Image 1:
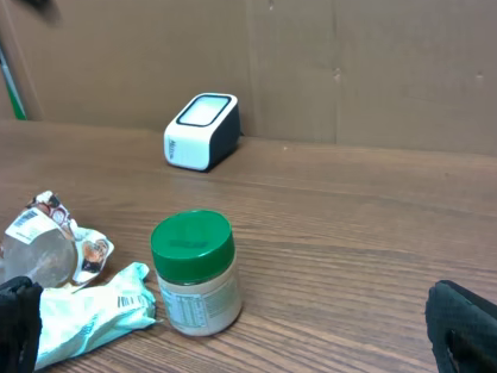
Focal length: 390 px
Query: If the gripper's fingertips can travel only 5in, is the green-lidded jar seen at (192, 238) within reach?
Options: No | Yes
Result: No
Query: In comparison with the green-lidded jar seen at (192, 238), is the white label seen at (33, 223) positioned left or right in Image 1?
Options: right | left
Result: left
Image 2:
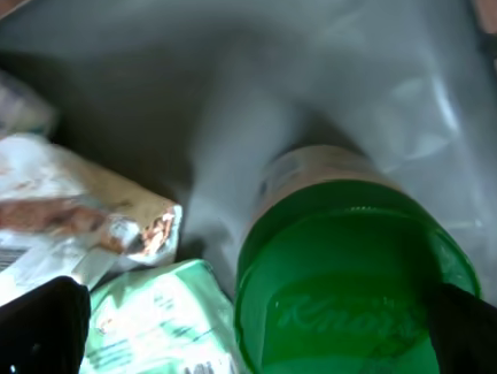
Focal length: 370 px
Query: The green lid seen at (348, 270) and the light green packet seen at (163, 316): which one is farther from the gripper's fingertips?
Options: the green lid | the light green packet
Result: the light green packet
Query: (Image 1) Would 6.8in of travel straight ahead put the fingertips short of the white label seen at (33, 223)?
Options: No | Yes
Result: Yes
